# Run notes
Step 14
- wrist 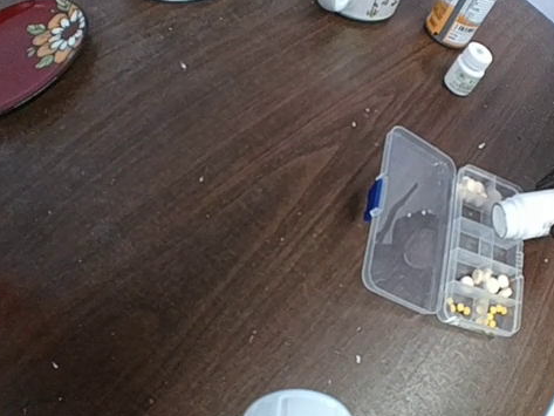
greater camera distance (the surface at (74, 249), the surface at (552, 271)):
the surface at (552, 271)
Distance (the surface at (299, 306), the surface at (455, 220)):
132 millimeters
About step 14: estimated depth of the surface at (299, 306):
246 millimeters
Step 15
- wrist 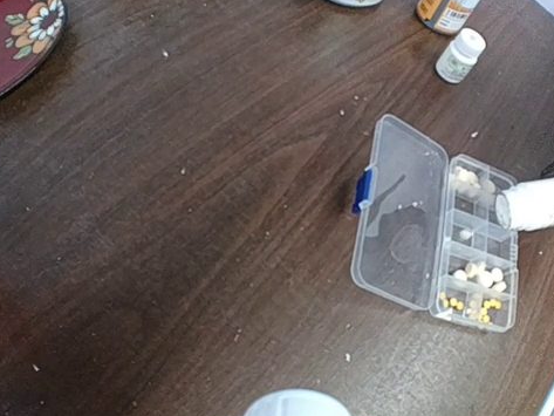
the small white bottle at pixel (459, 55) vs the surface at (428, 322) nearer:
the surface at (428, 322)
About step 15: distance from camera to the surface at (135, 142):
266 millimeters
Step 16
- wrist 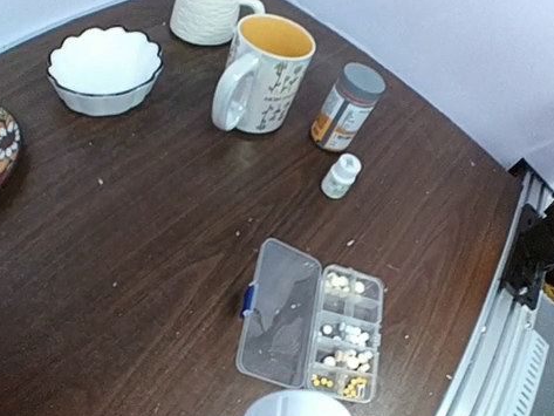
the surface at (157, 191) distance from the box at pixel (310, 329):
204 millimeters
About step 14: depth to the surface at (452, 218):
273 millimeters
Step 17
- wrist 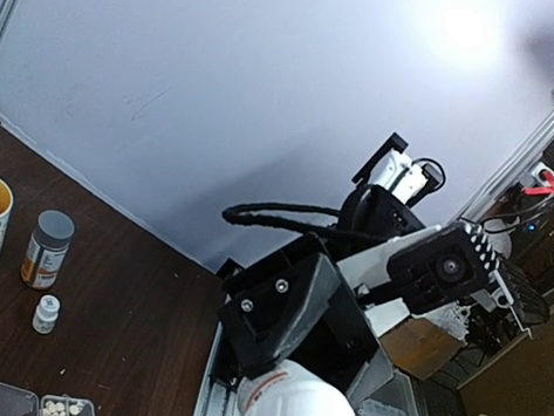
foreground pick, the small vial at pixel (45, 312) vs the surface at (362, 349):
the surface at (362, 349)
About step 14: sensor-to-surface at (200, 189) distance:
272 millimeters
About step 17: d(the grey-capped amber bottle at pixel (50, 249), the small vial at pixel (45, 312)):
80 millimeters
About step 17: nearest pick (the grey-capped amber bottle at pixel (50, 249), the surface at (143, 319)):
the grey-capped amber bottle at pixel (50, 249)
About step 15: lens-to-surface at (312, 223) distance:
261 millimeters
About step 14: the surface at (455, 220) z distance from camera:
271 millimeters
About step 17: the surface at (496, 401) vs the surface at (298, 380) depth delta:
2200 millimeters
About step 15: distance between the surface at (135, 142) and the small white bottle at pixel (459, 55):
279 millimeters
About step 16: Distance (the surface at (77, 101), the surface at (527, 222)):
655 millimeters
